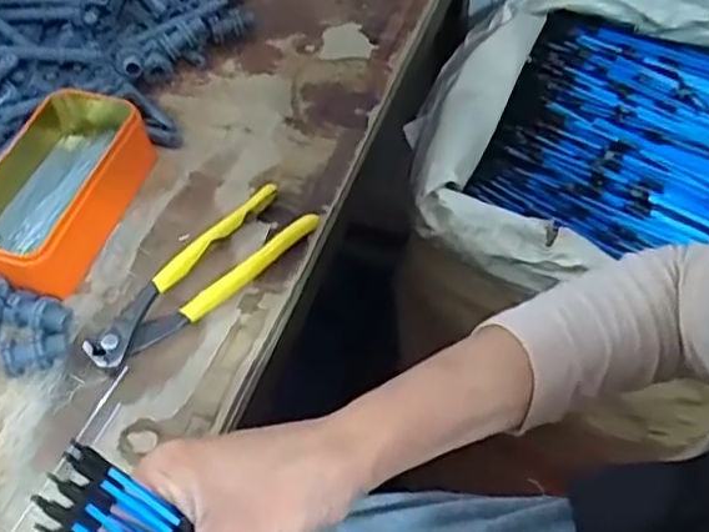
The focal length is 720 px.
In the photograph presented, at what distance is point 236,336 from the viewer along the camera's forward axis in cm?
44.0

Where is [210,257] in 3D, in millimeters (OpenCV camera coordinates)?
(-94, -5, 467)

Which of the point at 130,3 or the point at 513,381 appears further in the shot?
the point at 130,3

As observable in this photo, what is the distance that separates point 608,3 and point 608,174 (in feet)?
0.50

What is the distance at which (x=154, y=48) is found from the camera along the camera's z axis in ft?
1.82

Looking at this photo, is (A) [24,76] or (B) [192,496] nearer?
(B) [192,496]

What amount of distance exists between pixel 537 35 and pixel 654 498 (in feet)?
1.39

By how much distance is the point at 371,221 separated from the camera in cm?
115.0

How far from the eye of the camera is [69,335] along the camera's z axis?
0.44 m

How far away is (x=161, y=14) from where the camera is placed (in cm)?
57.4

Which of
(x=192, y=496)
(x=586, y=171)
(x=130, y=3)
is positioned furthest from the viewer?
(x=586, y=171)

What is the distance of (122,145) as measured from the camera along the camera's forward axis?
0.49 m

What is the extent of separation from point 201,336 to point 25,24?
31.1cm

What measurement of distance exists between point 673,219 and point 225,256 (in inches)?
16.19

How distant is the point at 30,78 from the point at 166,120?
0.11 metres

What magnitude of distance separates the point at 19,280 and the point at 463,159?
13.26 inches

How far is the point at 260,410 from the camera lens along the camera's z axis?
74.7cm

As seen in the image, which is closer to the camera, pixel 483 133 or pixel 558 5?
pixel 483 133

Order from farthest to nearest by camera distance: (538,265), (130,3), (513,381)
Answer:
(130,3) > (538,265) > (513,381)

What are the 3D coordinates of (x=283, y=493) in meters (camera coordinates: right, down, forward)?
(-0.028, 0.092, 0.290)

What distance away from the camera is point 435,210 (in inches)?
21.91

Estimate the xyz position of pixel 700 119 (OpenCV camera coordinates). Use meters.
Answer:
(0.316, -0.134, 0.678)

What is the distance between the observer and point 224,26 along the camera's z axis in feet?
1.91
